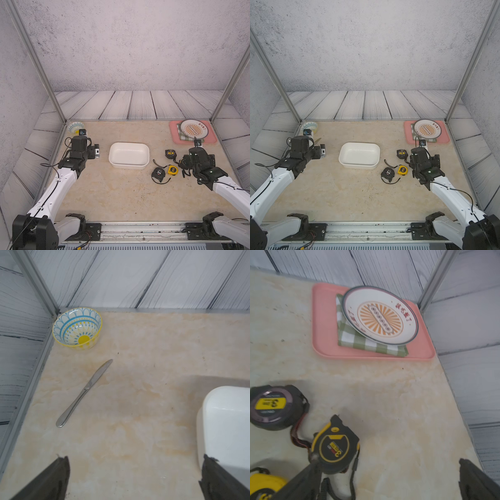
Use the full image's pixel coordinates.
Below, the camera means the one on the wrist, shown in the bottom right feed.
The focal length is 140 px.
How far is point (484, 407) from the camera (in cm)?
33.7
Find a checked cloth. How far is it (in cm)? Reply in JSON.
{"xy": [367, 345], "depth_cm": 30.5}
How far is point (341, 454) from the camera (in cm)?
19.2
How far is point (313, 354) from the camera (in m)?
0.281
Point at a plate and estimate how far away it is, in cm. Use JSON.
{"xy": [379, 315], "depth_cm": 36.2}
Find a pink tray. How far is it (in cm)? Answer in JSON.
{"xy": [324, 321], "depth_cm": 32.3}
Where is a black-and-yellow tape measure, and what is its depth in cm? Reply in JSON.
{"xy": [335, 450], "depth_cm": 19.2}
